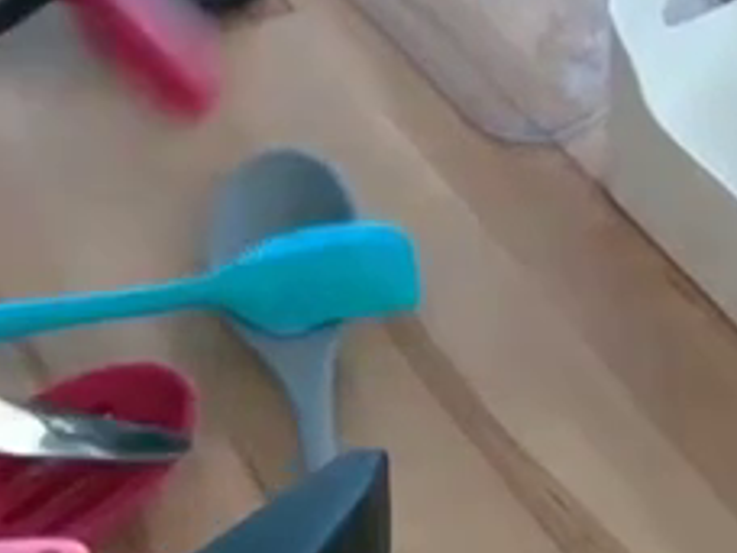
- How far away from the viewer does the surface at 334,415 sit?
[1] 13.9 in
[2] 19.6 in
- 1
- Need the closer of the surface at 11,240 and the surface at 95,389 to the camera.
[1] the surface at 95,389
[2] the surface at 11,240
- 1
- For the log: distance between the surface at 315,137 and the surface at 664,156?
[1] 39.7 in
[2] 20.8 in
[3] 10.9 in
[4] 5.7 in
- 4
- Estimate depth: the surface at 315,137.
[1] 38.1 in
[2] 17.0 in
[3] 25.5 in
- 2
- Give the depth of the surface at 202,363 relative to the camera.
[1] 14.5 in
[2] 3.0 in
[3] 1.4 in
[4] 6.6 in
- 1
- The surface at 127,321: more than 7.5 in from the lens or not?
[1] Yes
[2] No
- 1
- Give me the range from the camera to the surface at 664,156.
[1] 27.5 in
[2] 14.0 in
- 2
